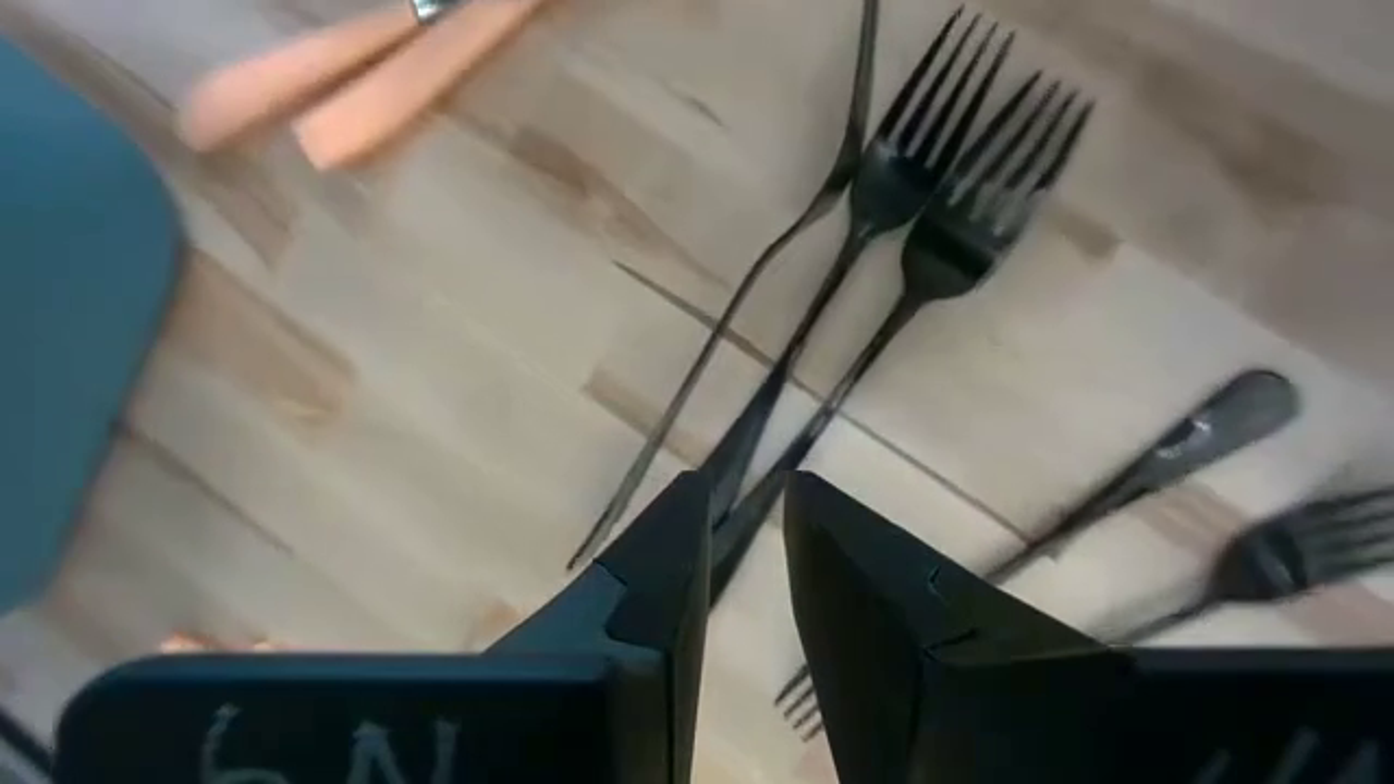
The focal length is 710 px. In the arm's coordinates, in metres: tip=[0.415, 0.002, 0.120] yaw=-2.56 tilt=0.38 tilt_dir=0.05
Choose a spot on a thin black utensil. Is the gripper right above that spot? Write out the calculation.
Thin black utensil: pixel (1323, 543)
Spot straight below the gripper: (852, 385)
Error right in the image ≈ 0.131 m
Error up in the image ≈ -0.038 m
Image right, in the arm's axes = (cos(yaw), sin(yaw)) = (cos(-2.56), sin(-2.56)) = (-0.836, -0.549)
Image up, in the arm's axes = (-sin(yaw), cos(yaw)) = (0.549, -0.836)
Move = error right * image right + error up * image up = 0.131 * (-0.836, -0.549) + (-0.038) * (0.549, -0.836) = (-0.130, -0.040) m
Target = tip + move = (0.415, 0.002) + (-0.130, -0.040) = (0.285, -0.038) m
Distance to move = sqrt((-0.130)^2 + (-0.040)^2) = 0.136 m
Lined up (within 0.02 m)? 0.136 >= 0.02, so no
